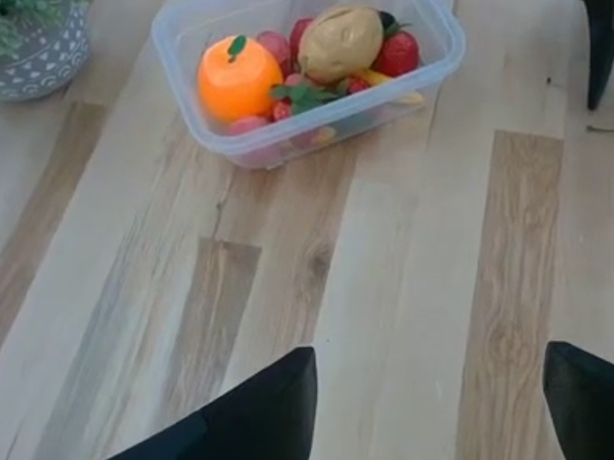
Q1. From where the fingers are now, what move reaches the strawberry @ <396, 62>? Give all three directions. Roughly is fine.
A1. 0 cm left, then 8 cm up, then 27 cm forward

